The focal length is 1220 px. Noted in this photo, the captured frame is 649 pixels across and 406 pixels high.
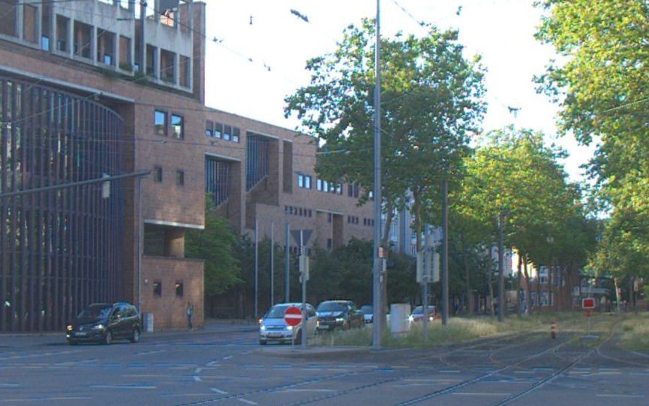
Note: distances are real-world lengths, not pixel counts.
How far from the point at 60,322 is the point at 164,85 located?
19768mm

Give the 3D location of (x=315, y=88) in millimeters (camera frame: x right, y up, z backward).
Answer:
(-435, 4793, -54197)

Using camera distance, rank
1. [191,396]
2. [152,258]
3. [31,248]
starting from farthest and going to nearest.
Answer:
1. [152,258]
2. [31,248]
3. [191,396]

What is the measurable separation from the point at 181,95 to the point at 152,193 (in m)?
7.84

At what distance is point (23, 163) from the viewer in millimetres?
57850

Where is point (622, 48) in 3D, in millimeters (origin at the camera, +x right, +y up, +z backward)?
(10815, 5317, -45392)

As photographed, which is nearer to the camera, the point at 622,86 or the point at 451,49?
the point at 622,86

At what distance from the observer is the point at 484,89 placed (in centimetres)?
6684

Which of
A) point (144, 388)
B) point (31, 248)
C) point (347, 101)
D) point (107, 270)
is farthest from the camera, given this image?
point (107, 270)

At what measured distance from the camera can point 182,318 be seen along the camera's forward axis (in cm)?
7516

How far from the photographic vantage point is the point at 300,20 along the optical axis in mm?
17753

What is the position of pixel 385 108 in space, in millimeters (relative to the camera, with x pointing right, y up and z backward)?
(2593, 3876, -53307)

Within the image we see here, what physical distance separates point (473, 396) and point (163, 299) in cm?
5299

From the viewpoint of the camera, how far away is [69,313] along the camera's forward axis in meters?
60.6

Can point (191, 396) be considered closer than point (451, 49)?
Yes

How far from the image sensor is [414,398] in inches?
833

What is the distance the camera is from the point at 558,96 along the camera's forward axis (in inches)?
2027

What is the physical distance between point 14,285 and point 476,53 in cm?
2786

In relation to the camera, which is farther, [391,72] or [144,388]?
[391,72]

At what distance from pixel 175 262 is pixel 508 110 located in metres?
51.0

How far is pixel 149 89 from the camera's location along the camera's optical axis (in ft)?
242

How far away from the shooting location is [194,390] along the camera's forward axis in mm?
23083

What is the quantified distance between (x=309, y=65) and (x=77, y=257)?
1680 centimetres
